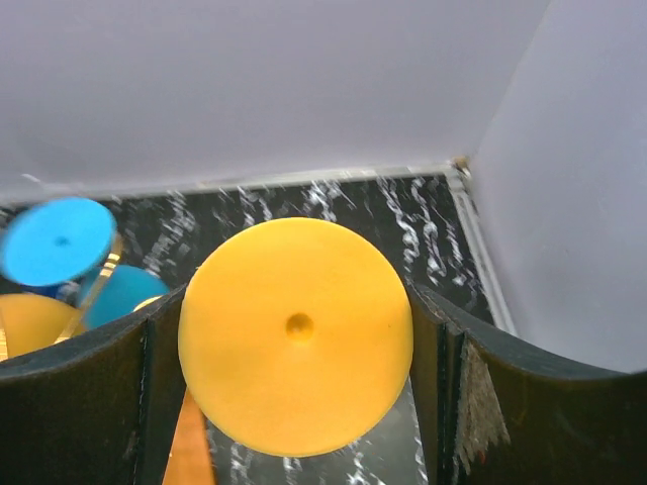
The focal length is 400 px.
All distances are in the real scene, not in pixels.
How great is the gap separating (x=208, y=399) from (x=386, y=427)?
0.477 metres

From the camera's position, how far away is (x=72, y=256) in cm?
27.2

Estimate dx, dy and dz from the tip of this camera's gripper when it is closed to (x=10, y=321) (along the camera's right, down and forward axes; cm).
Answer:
(-25.5, 4.7, 18.1)

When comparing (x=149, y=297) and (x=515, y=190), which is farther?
(x=515, y=190)

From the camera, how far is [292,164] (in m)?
0.754

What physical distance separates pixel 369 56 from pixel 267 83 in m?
0.158

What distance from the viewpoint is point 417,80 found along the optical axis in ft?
2.060

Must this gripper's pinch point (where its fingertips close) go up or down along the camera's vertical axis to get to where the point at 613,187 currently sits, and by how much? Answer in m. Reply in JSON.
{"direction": "up", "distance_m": 0.082}

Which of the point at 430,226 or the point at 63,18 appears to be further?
the point at 430,226

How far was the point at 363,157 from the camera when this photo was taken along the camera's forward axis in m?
0.761

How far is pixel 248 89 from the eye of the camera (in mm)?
610

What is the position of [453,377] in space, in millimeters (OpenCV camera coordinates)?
(33, 33, 100)

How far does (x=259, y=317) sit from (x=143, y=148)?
0.657 m

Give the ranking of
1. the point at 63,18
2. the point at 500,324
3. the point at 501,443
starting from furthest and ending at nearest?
the point at 500,324 > the point at 63,18 > the point at 501,443

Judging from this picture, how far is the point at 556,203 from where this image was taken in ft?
1.748

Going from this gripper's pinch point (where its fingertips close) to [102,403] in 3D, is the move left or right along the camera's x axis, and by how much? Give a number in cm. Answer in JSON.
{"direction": "left", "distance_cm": 3.7}

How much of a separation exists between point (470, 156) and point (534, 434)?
79.4 centimetres

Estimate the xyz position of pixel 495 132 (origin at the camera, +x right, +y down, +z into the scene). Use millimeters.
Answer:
(301, -199, 693)

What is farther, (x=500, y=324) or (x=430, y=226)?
(x=430, y=226)

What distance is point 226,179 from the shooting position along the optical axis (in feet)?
2.458

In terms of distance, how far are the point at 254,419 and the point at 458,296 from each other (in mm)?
571

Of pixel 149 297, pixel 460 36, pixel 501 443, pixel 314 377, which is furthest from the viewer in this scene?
pixel 460 36

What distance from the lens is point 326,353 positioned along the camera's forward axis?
0.394 feet

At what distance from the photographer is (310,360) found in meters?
0.119

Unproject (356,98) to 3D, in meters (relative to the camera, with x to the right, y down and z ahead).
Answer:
(0.052, -0.241, 0.647)

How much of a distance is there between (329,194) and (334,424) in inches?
25.05

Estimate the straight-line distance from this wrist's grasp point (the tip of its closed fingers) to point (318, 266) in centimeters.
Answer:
2.8
